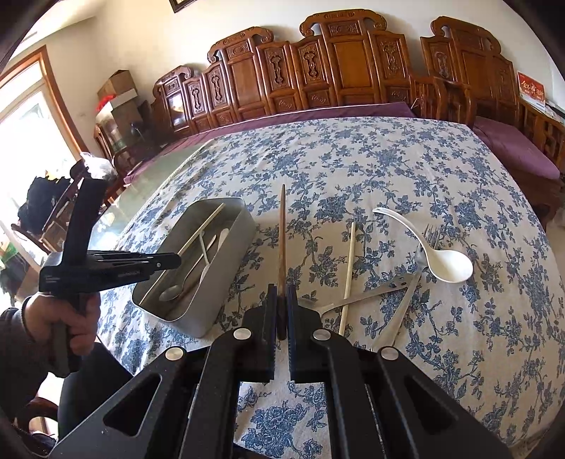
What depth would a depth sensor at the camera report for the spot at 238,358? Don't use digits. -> seven centimetres
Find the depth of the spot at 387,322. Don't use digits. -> twenty centimetres
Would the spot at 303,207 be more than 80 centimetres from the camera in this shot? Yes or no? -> no
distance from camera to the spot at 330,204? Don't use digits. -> thirty-four centimetres
